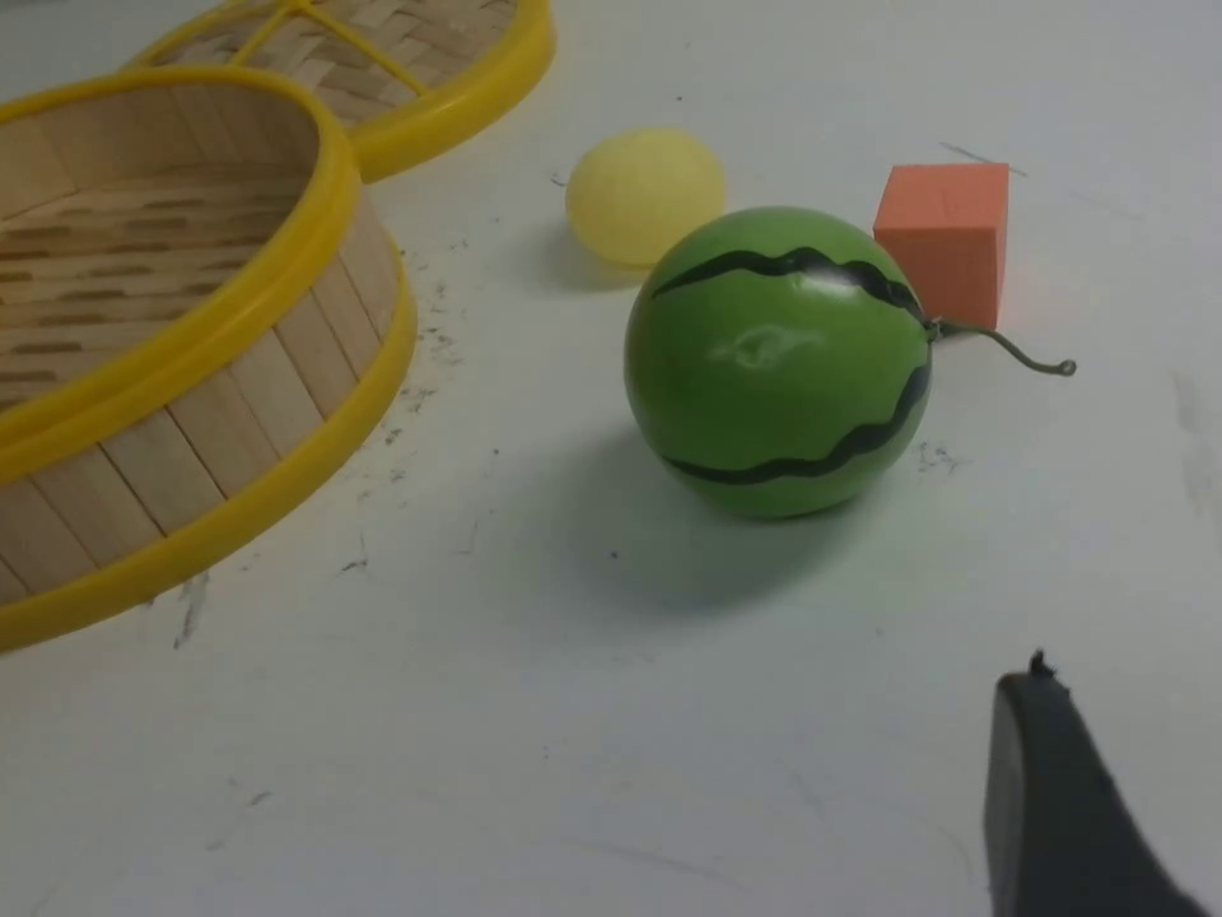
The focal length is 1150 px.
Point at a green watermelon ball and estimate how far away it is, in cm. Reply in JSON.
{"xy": [780, 329], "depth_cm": 25.5}
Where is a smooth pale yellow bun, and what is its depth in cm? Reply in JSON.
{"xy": [646, 192], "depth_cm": 37.9}
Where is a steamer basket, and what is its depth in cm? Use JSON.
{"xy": [148, 386], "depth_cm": 29.5}
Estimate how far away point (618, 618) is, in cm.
28.9
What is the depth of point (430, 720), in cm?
27.7
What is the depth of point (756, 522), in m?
0.30
